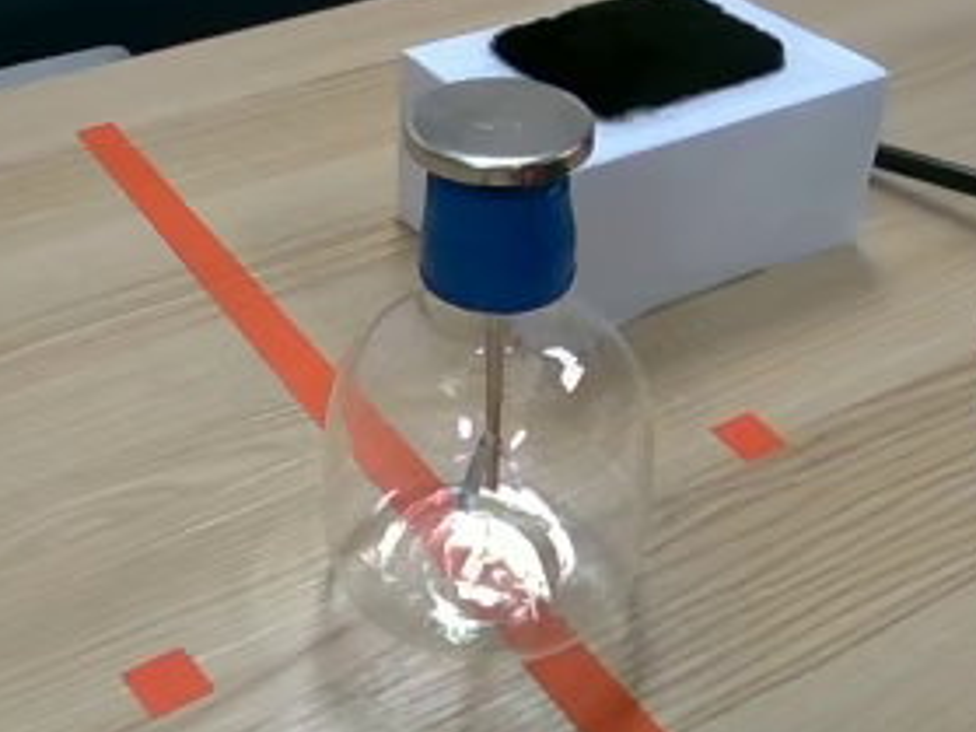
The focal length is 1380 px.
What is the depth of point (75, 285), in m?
0.560
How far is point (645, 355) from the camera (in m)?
0.515
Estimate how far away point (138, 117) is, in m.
0.678
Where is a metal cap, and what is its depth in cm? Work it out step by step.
Position in the image: (501, 131)
Opposite edges: (407, 133), (592, 133)
Span in the image = 592 - 407 = 185 px
True span: about 4.5 cm
Distance = focal length * true span / span in the image = 1380 * 4.5 / 185 = 33.6 cm
